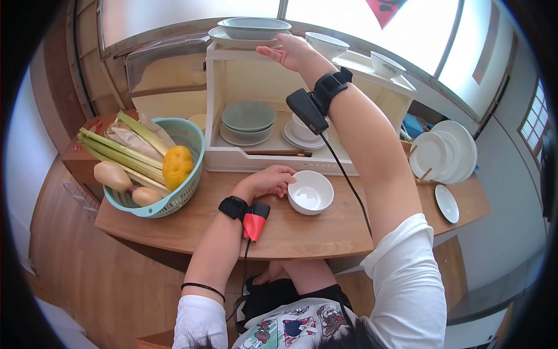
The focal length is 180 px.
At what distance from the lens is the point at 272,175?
0.349 m

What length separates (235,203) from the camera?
32.3cm

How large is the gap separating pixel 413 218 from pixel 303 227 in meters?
0.256

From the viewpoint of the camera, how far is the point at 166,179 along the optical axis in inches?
11.39

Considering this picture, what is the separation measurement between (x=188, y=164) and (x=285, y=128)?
31.2 centimetres

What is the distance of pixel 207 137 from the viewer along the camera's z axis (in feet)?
1.278

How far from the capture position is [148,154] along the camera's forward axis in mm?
317

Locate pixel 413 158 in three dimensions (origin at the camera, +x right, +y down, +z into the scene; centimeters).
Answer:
(51.2, -6.8, 55.5)

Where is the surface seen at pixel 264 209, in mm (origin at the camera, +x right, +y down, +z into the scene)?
(-33, 65, 343)

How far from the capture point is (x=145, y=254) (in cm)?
56.7

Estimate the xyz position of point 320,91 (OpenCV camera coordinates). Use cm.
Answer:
(5.5, -11.9, 22.7)

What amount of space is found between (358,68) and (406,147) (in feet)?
1.311

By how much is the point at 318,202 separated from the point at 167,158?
337mm

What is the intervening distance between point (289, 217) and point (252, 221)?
100mm

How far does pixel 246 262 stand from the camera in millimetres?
917

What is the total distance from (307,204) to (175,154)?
30.0cm

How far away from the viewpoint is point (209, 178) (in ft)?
1.362

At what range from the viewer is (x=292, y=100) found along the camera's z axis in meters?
0.240
